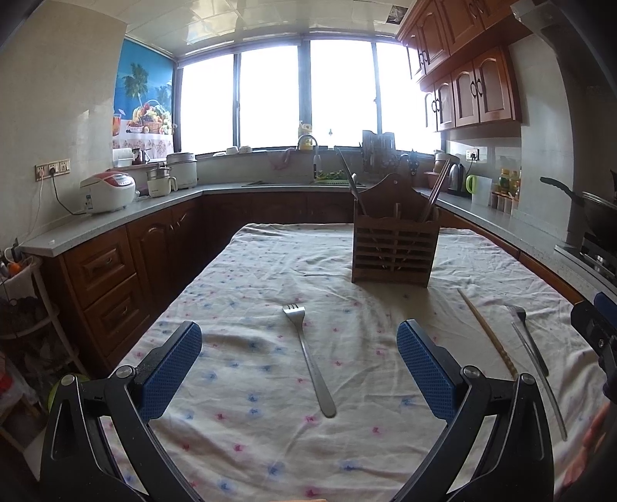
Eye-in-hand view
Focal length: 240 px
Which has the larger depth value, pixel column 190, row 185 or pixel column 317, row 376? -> pixel column 190, row 185
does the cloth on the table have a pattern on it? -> Yes, it's white with small blue and pink marks scattered over it.
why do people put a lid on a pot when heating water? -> The lid keeps heat and steam in, so the water boils sooner.
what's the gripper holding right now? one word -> Nothing
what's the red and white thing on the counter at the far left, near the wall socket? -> It looks like a rice cooker.
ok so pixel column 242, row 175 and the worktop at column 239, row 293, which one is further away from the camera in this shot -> pixel column 242, row 175
